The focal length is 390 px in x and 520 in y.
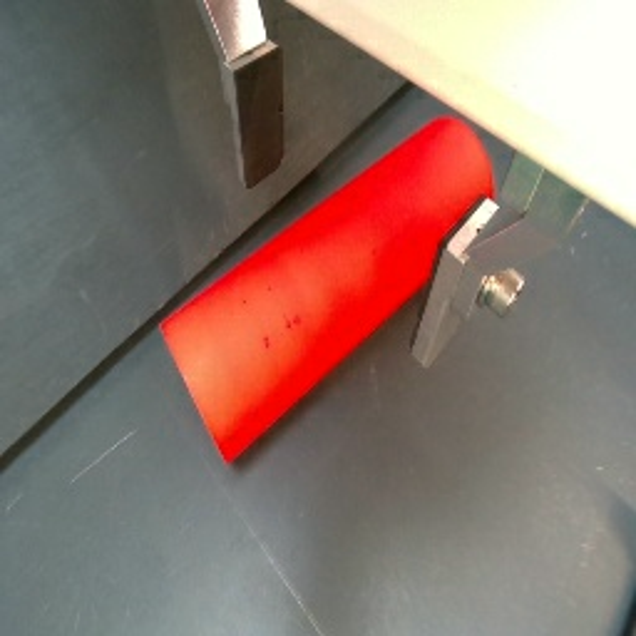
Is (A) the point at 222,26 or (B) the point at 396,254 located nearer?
(A) the point at 222,26

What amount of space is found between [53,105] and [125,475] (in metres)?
0.123

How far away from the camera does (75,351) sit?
175mm

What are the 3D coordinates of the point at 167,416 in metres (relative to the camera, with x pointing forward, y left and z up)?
(0.179, 0.066, -0.033)

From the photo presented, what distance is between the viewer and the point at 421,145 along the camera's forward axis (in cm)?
18.0

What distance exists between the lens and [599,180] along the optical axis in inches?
2.40

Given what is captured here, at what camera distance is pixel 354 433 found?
17.4 centimetres

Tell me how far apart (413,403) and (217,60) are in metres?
0.160

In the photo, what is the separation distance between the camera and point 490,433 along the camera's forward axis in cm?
17.3

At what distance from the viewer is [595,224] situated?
220 mm

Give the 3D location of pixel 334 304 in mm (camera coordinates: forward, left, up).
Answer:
(152, -9, 5)

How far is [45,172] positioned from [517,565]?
0.228 metres

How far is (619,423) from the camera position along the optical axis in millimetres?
173

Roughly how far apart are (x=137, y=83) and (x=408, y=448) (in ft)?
0.576

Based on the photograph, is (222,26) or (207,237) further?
(207,237)

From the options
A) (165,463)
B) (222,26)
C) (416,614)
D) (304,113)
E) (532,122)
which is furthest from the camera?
(304,113)

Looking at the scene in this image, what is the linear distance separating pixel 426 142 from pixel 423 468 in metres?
0.110

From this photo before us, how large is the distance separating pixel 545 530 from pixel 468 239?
0.349 feet

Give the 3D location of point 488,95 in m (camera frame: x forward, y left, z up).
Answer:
(0.067, -0.031, 0.029)

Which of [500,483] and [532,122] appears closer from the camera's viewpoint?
[532,122]

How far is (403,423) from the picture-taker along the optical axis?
0.576 feet

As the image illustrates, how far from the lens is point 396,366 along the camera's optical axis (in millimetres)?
187

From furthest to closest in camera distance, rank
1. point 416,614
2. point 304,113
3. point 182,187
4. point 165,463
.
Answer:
point 304,113
point 182,187
point 165,463
point 416,614
